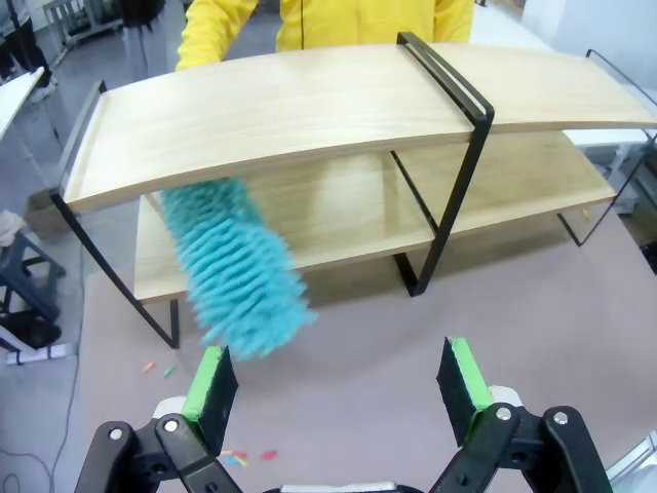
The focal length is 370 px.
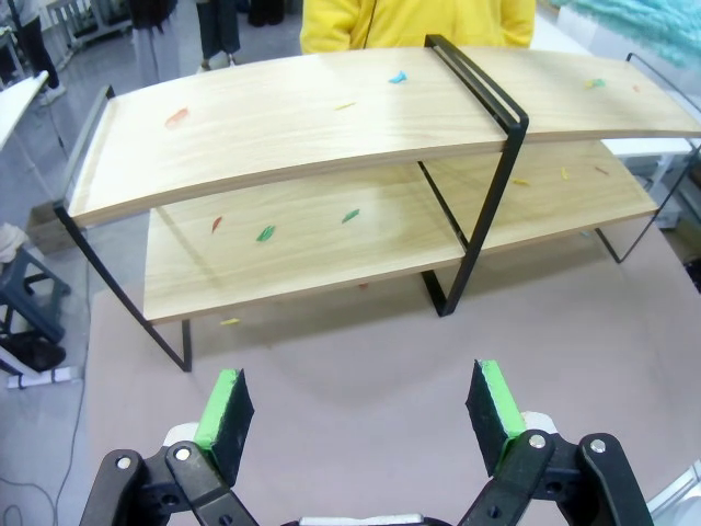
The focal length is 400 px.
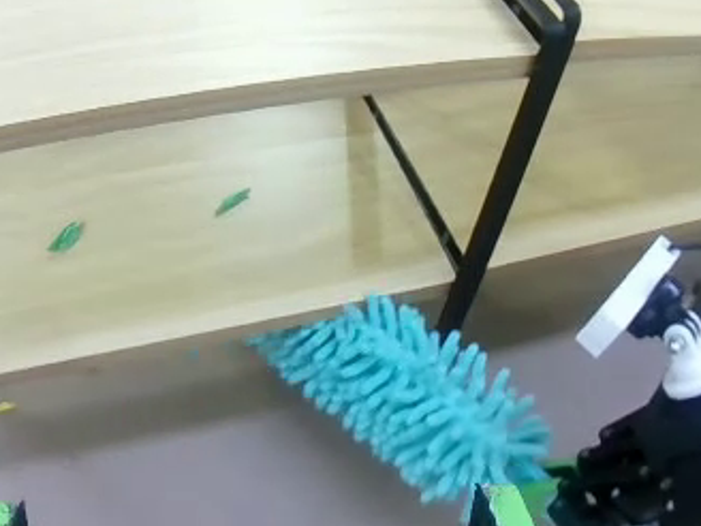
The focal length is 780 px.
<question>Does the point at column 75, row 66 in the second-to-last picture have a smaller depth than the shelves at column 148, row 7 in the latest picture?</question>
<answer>nope</answer>
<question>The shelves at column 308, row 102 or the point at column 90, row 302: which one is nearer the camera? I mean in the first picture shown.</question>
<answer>the shelves at column 308, row 102</answer>
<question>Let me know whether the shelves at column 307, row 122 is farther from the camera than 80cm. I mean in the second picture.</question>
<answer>nope</answer>
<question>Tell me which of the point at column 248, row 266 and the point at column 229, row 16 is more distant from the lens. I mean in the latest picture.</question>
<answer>the point at column 248, row 266</answer>
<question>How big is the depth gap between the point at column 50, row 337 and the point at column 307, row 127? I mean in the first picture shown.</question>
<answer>around 106.1cm</answer>
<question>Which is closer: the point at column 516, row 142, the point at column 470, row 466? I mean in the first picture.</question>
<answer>the point at column 470, row 466</answer>
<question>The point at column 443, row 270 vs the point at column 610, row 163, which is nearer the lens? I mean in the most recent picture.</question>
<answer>the point at column 443, row 270</answer>
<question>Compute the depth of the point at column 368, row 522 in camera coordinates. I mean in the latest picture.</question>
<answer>around 55.4cm</answer>
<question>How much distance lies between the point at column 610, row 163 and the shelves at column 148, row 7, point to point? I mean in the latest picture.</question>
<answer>around 38.7cm</answer>
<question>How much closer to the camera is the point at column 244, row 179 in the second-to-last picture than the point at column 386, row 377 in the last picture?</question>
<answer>16.6cm</answer>
